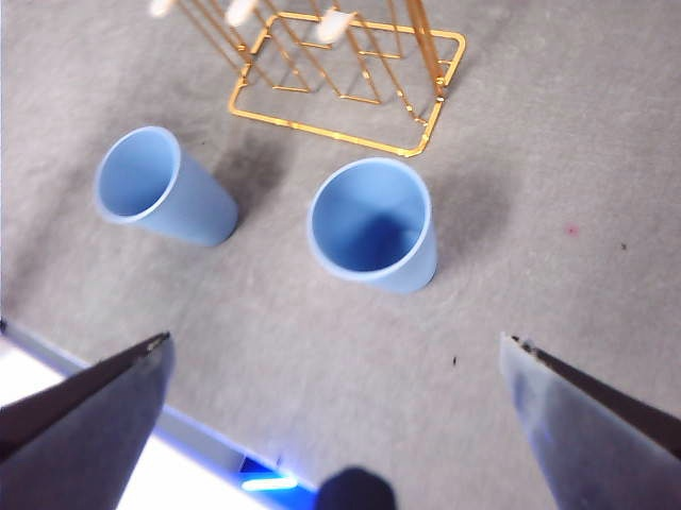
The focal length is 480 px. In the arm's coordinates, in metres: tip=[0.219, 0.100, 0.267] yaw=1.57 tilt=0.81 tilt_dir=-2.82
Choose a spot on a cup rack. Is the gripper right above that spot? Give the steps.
Cup rack: pixel (319, 129)
Spot straight below the gripper: (451, 410)
Offset right in the image ≈ -0.106 m
Offset up in the image ≈ 0.264 m
Image right, in the arm's axes = (cos(yaw), sin(yaw)) = (cos(1.57), sin(1.57)) = (0.001, 1.000)
Image up, in the arm's axes = (-sin(yaw), cos(yaw)) = (-1.000, 0.001)
Move = offset right × image right + offset up × image up = -0.106 × (0.001, 1.000) + 0.264 × (-1.000, 0.001) = (-0.264, -0.106) m
Goal = tip + move = (0.219, 0.100) + (-0.264, -0.106) = (-0.045, -0.006) m
Distance to move = √((-0.264)² + (-0.106)²) = 0.284 m
Lined up (within 0.02 m)? 0.284 ≥ 0.02, so no
